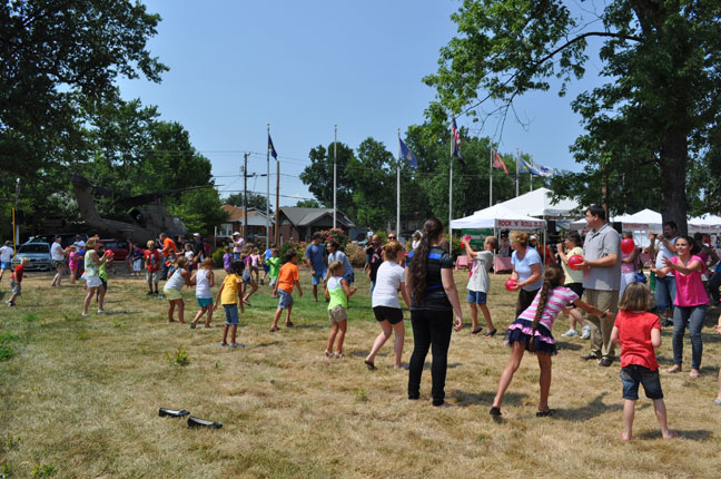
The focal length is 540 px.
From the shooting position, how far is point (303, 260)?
2923cm

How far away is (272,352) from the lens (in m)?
8.50

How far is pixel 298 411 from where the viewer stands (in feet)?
18.2

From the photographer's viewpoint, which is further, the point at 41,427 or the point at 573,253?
the point at 573,253

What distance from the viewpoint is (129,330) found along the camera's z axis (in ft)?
34.8

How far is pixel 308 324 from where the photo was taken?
1121 centimetres

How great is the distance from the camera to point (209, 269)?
1019cm

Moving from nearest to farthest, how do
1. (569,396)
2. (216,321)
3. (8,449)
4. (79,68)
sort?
(8,449) < (569,396) < (216,321) < (79,68)

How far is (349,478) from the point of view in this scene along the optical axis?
13.1ft

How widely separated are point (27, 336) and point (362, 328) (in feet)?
20.0

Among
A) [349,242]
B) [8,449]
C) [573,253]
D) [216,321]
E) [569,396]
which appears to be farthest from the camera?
[349,242]

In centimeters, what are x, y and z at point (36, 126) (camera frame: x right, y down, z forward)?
(-1499, -522, 2502)

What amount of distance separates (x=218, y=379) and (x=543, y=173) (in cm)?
3538

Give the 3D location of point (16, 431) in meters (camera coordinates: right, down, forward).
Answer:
(-3.09, 1.72, 4.86)

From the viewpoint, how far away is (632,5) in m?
12.6

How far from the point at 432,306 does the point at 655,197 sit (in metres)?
10.8

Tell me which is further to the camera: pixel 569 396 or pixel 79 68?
pixel 79 68

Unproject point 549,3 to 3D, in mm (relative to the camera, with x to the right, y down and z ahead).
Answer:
(4756, -5935, 13648)

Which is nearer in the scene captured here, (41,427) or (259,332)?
(41,427)

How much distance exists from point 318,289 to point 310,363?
10688 mm

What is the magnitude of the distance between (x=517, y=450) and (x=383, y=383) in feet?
7.61

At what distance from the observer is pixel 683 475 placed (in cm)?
405

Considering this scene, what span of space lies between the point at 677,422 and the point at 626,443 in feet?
3.14
